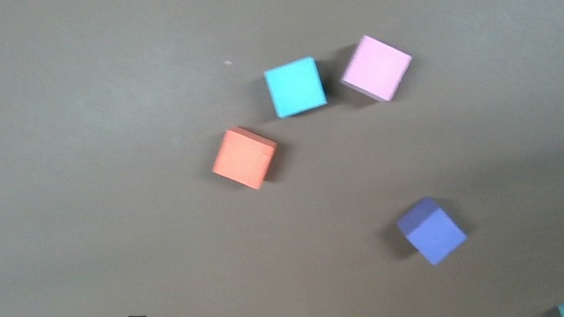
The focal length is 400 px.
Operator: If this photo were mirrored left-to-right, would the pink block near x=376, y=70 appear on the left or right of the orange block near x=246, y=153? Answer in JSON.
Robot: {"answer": "left"}
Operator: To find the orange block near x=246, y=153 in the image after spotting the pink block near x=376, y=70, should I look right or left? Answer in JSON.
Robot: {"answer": "left"}
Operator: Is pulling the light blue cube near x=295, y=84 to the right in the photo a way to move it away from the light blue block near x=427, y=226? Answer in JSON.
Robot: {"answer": "no"}
